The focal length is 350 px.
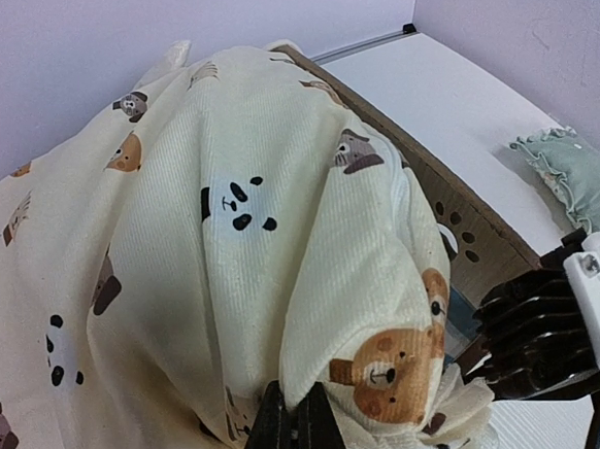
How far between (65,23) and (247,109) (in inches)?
16.10

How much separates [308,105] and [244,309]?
0.304ft

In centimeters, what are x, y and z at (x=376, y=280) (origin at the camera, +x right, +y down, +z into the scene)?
(2.0, 1.4, 8.7)

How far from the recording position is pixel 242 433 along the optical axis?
0.092 m

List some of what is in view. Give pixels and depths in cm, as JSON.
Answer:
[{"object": "cushion", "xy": [578, 180], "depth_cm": 36.0}]

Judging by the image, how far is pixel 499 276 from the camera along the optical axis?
0.236 meters

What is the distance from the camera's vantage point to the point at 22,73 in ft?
1.131

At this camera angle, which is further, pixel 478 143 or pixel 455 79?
pixel 455 79

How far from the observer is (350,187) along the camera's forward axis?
11.0cm

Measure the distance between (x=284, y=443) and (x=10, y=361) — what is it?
37.8 centimetres

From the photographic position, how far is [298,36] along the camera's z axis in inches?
23.03

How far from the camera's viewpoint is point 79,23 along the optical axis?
1.159 ft

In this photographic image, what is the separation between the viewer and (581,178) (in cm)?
36.0

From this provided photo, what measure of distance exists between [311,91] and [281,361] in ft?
0.400

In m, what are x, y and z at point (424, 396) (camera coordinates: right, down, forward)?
(0.031, 0.044, 0.078)

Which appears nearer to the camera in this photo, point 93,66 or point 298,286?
point 298,286

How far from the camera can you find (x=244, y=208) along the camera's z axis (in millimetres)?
118

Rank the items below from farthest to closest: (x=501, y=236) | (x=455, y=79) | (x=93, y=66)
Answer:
(x=455, y=79) > (x=93, y=66) > (x=501, y=236)
